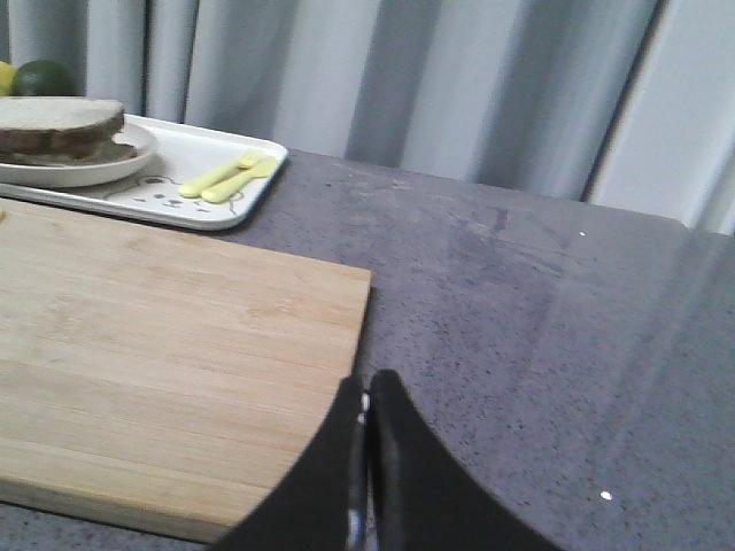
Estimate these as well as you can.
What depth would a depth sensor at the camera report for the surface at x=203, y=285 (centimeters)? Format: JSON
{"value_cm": 37.5}
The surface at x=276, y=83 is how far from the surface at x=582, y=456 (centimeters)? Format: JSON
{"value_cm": 62.8}
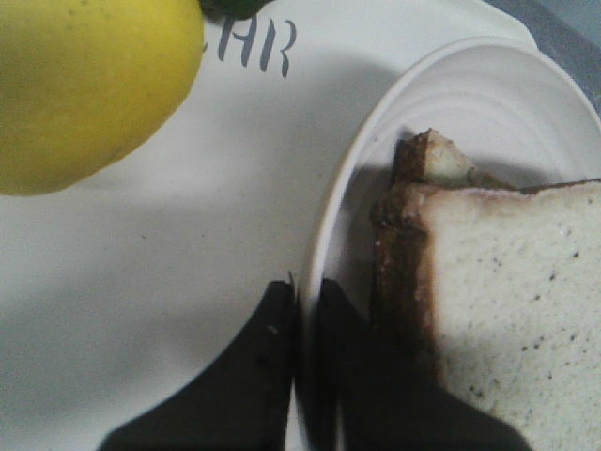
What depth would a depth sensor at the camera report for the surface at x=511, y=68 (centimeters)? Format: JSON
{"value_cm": 17.5}
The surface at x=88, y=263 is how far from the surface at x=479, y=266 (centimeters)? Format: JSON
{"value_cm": 12.8}
